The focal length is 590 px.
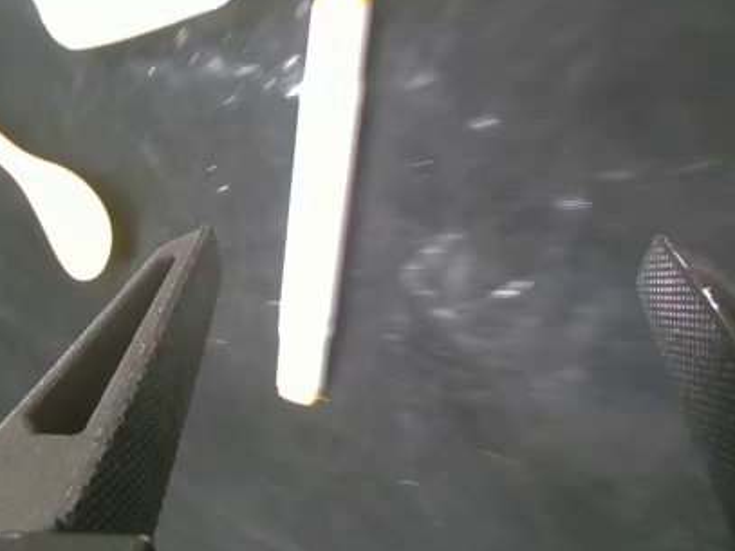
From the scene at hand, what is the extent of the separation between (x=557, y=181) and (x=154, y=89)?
15.6 centimetres

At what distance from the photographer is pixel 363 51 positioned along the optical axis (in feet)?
0.629

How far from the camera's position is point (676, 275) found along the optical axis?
112 millimetres

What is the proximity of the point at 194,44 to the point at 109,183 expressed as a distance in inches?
2.97

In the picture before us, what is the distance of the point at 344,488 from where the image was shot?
0.256 metres

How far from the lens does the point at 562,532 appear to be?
21.9 centimetres

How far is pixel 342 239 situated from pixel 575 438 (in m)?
0.110

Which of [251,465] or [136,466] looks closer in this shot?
[136,466]

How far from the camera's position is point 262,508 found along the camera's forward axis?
0.280 m

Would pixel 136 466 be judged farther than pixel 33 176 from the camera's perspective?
No

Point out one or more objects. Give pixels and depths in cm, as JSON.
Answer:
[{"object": "white stick", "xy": [313, 186], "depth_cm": 20.9}]

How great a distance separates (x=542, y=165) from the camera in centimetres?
18.1

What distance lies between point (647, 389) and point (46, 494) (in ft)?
0.580

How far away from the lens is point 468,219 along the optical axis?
0.196 m

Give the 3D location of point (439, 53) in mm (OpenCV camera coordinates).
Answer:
(23, -70, 184)

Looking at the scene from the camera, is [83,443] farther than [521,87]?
No

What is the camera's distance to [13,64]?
256 mm

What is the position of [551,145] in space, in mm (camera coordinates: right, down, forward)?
(57, -40, 178)
